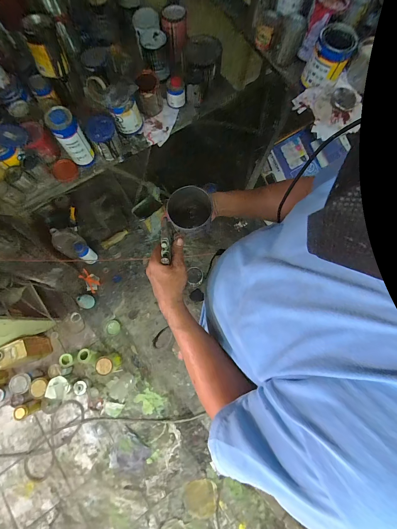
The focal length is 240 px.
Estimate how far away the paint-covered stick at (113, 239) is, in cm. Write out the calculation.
Endpoints: (102, 247), (128, 231)
True span ≈ 20.0 cm
Span in pixels = √((128 − 102)² + (247 − 231)²) = 31 px
Distance from the camera = focal length × true span ÷ span in pixels = 240 × 20.0 ÷ 31 = 154.8 cm
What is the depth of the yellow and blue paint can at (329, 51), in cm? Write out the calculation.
Endpoints: (340, 22), (310, 87)
True span ≈ 21.3 cm
Span in pixels = √((340 − 310)² + (87 − 22)²) = 72 px
Distance from the camera = focal length × true span ÷ span in pixels = 240 × 21.3 ÷ 72 = 71.0 cm
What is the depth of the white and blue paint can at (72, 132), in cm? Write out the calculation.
Endpoints: (51, 107), (92, 164)
True span ≈ 24.2 cm
Span in pixels = √((92 − 51)² + (164 − 107)²) = 70 px
Distance from the camera = focal length × true span ÷ span in pixels = 240 × 24.2 ÷ 70 = 83.0 cm
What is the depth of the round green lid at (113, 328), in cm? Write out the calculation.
Endpoints: (113, 319), (113, 336)
True span ≈ 10.5 cm
Span in pixels = 336 − 319 = 17 px
Distance from the camera = focal length × true span ÷ span in pixels = 240 × 10.5 ÷ 17 = 148.2 cm
